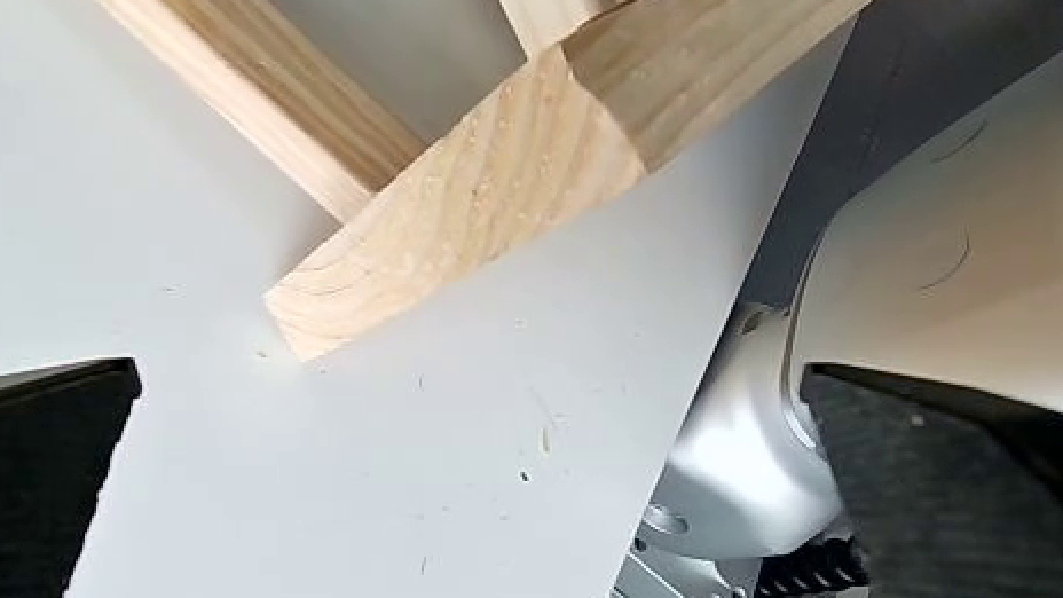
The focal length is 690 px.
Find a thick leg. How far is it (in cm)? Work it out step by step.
Pixel: (608, 104)
Edges: (570, 35), (654, 169)
Apparent span = √((654 − 570)² + (169 − 35)²) = 158 px
True span ≈ 2.4 cm
Distance from the camera = focal length × true span / apparent span = 690 × 2.4 / 158 = 10.5 cm
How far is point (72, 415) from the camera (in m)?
0.080
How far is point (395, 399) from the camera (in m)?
0.224
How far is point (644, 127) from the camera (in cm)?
10.6
